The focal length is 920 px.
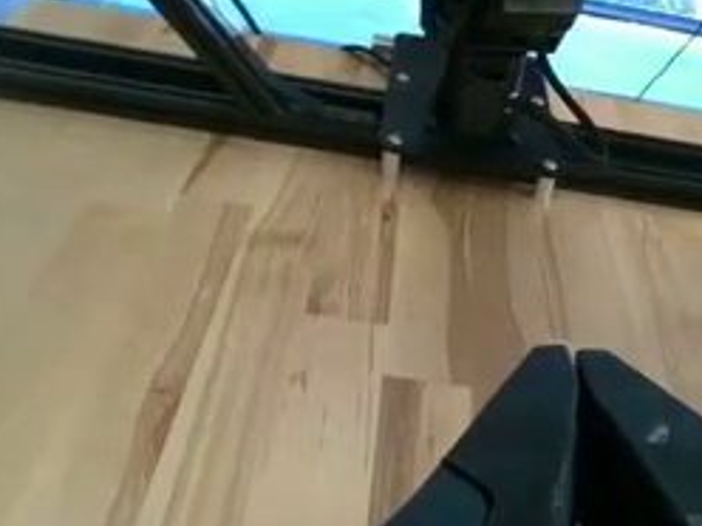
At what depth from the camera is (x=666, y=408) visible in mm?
84

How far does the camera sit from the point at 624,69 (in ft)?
10.180

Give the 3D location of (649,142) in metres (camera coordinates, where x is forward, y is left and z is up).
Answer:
(0.673, -0.228, 0.092)

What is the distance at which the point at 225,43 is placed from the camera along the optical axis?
614mm

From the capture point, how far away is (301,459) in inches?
15.97

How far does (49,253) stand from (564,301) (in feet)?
0.915

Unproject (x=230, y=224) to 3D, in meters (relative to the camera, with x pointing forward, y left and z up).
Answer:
(0.545, 0.066, 0.022)

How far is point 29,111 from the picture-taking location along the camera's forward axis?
0.626 m

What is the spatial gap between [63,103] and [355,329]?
0.283 meters

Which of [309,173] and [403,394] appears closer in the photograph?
[403,394]

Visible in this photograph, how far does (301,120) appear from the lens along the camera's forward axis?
2.065ft

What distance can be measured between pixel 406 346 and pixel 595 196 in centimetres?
23.0

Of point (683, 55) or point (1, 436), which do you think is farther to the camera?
point (683, 55)

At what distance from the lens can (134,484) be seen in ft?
1.265

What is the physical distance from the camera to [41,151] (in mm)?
588

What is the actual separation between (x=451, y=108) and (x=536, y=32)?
79 mm

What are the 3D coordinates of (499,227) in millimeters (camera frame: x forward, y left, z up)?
(578, -96, 23)

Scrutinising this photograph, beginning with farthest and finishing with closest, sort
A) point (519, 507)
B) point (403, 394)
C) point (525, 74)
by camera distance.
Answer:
point (525, 74) > point (403, 394) > point (519, 507)

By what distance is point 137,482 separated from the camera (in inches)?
15.23

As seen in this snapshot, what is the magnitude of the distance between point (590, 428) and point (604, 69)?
318.9 cm

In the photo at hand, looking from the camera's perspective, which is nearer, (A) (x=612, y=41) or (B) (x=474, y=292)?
(B) (x=474, y=292)

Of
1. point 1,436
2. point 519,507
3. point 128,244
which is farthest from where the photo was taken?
point 128,244

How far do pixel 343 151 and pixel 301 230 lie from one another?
0.342 ft
